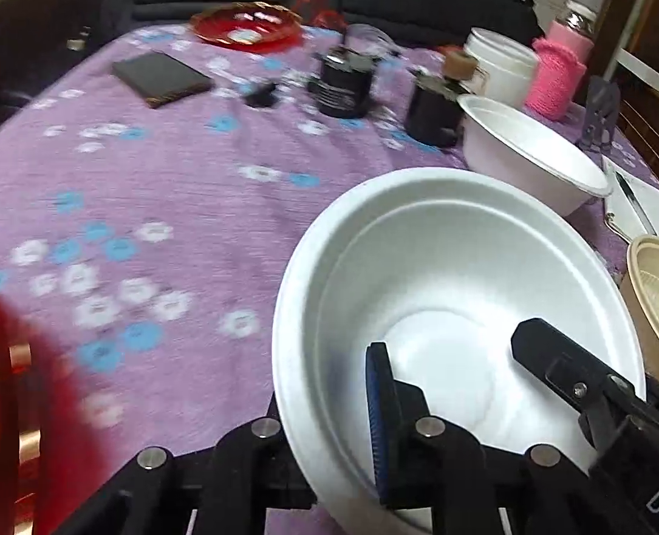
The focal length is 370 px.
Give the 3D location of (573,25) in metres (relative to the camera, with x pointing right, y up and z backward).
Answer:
(0.329, 0.330, -0.346)

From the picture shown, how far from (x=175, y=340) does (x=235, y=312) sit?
0.119 feet

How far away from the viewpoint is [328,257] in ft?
0.352

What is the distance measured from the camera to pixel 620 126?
3.169 ft

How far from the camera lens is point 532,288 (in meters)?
0.138

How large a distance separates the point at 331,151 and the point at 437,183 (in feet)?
0.624

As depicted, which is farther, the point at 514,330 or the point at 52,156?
the point at 52,156

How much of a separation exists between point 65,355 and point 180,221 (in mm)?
114

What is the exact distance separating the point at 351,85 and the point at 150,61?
0.898ft

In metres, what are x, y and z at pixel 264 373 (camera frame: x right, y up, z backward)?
(-0.032, -0.052, -0.177)

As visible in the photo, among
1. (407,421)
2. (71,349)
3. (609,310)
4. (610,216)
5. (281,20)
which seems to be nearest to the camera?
(407,421)

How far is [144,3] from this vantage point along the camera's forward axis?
1.027 metres

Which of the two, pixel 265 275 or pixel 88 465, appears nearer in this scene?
pixel 88 465

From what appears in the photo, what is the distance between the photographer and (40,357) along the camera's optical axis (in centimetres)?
15.5

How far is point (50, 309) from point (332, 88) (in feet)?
0.978

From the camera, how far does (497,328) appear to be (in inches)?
5.64

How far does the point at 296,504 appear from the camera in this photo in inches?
2.76

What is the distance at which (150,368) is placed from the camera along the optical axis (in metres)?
0.168

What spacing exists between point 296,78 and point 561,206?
30.9 cm

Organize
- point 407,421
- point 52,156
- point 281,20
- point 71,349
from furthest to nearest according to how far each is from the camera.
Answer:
point 281,20
point 52,156
point 71,349
point 407,421

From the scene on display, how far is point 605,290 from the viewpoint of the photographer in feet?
0.387

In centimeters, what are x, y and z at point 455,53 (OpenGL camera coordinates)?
(11.5, 19.8, -29.1)

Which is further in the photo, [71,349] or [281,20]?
[281,20]
